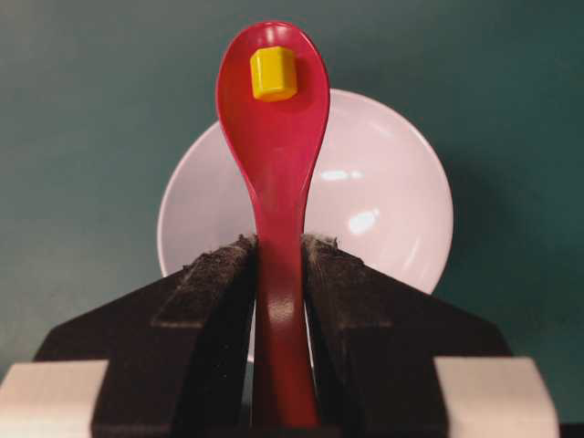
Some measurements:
Q1. The spot at [139, 221] nearer to the lens than the spot at [377, 249]?
A1. no

Q2. Say how far the spot at [459, 78] is from the spot at [526, 152]. Give it in cm. Number only.
A2. 6.7

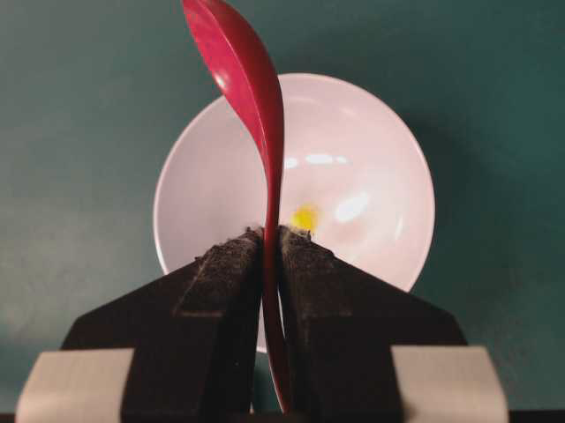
Q3. The spot at [546, 158] nearer to the lens than the spot at [25, 161]?
A3. yes

Q4. Say how far the spot at [74, 164] is from the spot at [557, 362]. Give it in cm. Number only.
A4. 33.6

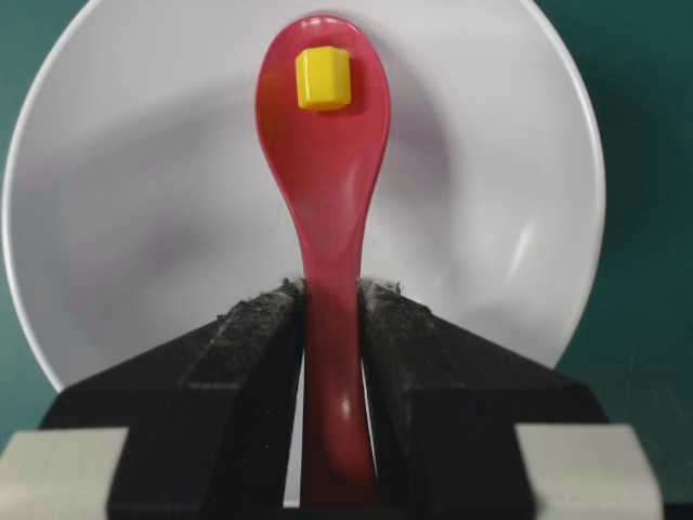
Q5. The spot at [670, 361] nearer to the lens than the spot at [580, 222]?
A5. no

Q6. Say how far the spot at [598, 170] is from the spot at [670, 361]. Give it in cm. Number only.
A6. 8.6

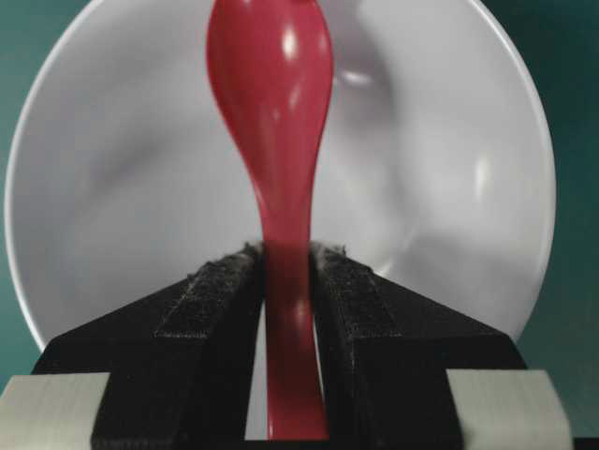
Q7. The spot at [27, 304] nearer to the lens than the spot at [234, 181]?
A7. yes

Q8. Say how far the spot at [234, 181] is from the spot at [27, 304]. Give it in cm. Number only.
A8. 8.0

